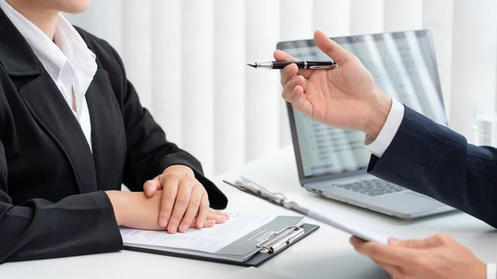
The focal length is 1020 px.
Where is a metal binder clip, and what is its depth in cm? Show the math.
Pixel: (281, 239)
Opposite edges: (260, 249), (302, 228)
Apparent span = √((302 − 260)² + (249 − 228)²) = 47 px
Actual span ≈ 6.4 cm
Depth = focal length × actual span ÷ apparent span = 1020 × 6.4 ÷ 47 = 138.9 cm
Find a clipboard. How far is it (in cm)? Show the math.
Pixel: (263, 247)
Opposite edges: (124, 248), (318, 227)
Apparent span = √((318 − 124)² + (248 − 227)²) = 195 px
Actual span ≈ 26.2 cm
Depth = focal length × actual span ÷ apparent span = 1020 × 26.2 ÷ 195 = 137.0 cm
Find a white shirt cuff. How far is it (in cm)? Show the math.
Pixel: (388, 131)
Opposite edges: (379, 156), (396, 101)
Apparent span = √((396 − 379)² + (156 − 101)²) = 58 px
Actual span ≈ 8.1 cm
Depth = focal length × actual span ÷ apparent span = 1020 × 8.1 ÷ 58 = 142.4 cm
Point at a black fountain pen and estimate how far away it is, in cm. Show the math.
Pixel: (298, 64)
Opposite edges: (247, 64), (337, 64)
Apparent span = 337 − 247 = 90 px
Actual span ≈ 13.1 cm
Depth = focal length × actual span ÷ apparent span = 1020 × 13.1 ÷ 90 = 148.5 cm
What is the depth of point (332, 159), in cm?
176.8
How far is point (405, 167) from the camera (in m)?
1.428
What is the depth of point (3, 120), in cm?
147.4
